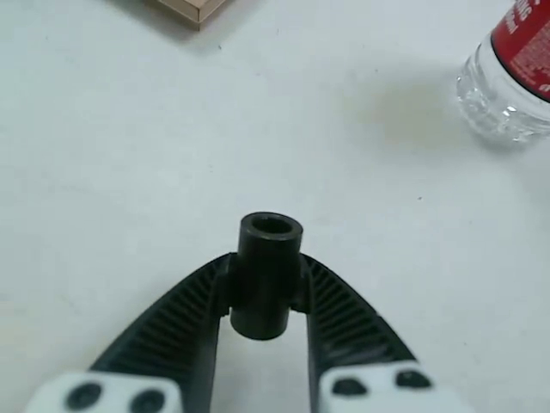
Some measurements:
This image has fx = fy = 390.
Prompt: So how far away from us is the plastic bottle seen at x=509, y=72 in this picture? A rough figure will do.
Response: 21 cm.

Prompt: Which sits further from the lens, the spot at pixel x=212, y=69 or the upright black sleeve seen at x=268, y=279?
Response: The spot at pixel x=212, y=69.

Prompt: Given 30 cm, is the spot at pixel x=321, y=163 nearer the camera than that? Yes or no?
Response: Yes.

